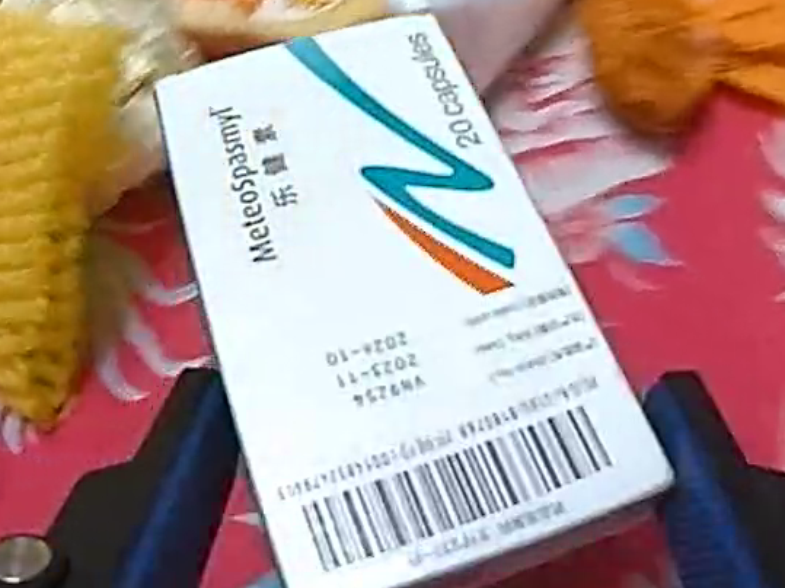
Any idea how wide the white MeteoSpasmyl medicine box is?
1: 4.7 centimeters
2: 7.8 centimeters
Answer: 1
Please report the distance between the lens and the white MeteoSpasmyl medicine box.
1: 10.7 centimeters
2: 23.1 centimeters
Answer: 1
